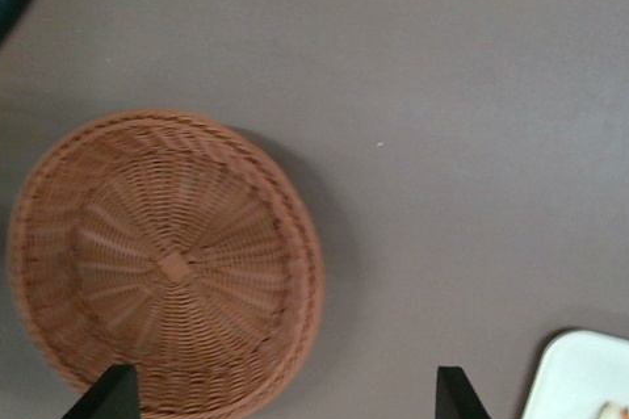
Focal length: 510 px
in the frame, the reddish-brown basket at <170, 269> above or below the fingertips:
above
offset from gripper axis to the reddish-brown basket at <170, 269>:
5.5 in left and 2.3 in down
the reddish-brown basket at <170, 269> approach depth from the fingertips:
12.6 in
